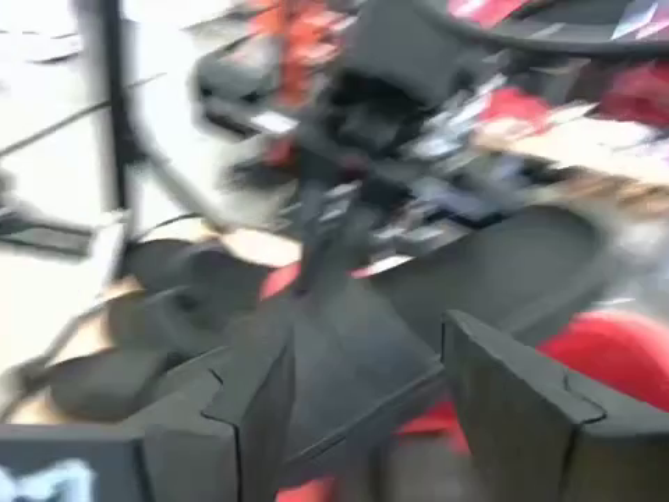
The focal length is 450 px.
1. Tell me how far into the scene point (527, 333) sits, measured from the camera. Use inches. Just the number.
8.2
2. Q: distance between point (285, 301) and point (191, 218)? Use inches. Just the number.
20.2
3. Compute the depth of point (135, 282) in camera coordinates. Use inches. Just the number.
25.2
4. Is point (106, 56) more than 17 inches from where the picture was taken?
Yes
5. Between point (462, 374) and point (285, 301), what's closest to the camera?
point (462, 374)
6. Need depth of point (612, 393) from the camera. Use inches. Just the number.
2.6
